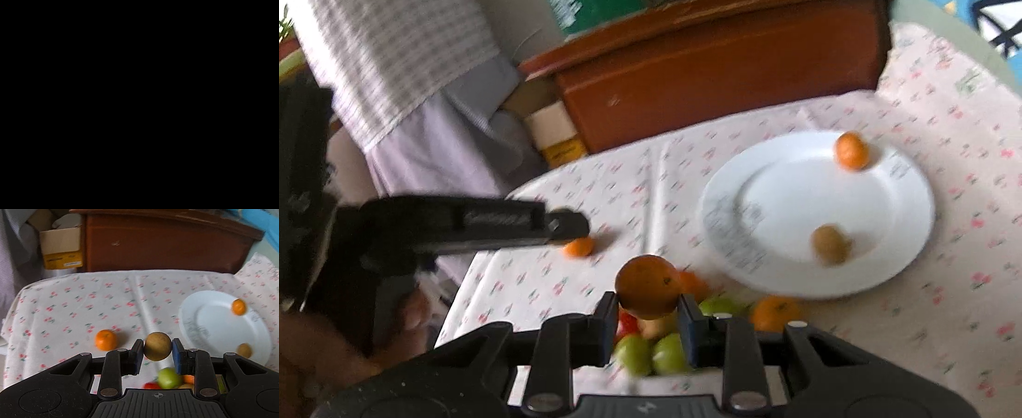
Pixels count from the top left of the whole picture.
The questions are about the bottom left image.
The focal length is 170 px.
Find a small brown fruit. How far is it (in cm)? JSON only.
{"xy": [245, 350], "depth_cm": 25.1}
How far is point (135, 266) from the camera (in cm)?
39.0
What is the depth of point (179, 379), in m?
0.20
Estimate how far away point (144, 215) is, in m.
0.30
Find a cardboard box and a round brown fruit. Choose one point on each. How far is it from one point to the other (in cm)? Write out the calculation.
Cardboard box: at (61, 245), depth ≈ 40.6 cm
Round brown fruit: at (158, 346), depth ≈ 13.6 cm
Difference across the image ≈ 34.1 cm
Depth difference = 40.6 - 13.6 = 27.0 cm
Straight-line distance = √(difference across the image² + depth difference²) = √(34.1² + 27.0²) = 43.5 cm
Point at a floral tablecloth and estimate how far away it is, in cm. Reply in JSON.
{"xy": [79, 304], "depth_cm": 28.9}
